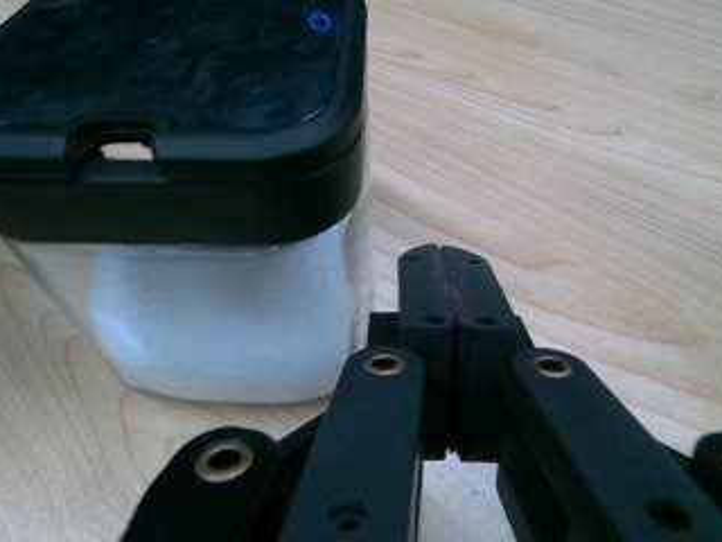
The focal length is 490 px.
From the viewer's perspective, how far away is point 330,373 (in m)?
0.124

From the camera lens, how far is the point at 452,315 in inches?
3.25

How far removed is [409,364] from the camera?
72 millimetres

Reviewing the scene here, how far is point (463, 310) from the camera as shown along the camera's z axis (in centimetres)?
8.2

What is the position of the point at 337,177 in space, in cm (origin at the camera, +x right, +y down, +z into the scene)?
(-0.4, -1.6, 8.6)

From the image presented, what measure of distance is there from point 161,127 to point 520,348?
0.067 meters

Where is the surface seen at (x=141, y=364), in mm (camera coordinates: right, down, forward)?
(-57, 24, 132)

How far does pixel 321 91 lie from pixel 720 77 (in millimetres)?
285

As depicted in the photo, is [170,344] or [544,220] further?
[544,220]

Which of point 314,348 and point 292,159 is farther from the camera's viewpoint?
point 314,348

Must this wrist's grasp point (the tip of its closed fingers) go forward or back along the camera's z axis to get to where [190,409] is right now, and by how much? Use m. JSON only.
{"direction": "forward", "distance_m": 0.030}

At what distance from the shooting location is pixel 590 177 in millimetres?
206

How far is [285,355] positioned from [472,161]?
13.1 centimetres

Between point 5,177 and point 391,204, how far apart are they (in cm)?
13.3

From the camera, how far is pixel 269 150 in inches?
3.11

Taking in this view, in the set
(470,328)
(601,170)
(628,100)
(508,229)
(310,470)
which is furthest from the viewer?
(628,100)

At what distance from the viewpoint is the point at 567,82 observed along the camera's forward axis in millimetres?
258

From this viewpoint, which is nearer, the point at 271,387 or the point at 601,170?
the point at 271,387

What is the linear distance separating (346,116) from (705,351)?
13.9 centimetres

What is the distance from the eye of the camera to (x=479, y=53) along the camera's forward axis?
28.1 centimetres

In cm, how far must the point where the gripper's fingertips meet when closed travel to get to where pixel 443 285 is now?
2.0

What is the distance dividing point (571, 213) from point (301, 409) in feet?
0.428

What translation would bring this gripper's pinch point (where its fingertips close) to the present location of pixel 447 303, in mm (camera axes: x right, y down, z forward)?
(-2, -1, -27)

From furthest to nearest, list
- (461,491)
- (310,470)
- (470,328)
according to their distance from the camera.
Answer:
(461,491)
(470,328)
(310,470)

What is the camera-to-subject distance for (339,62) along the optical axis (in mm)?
95

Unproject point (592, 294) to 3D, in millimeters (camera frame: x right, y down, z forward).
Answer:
(80, 8, 164)

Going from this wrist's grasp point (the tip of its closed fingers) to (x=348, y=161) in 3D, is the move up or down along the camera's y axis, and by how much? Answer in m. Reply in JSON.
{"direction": "up", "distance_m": 0.026}
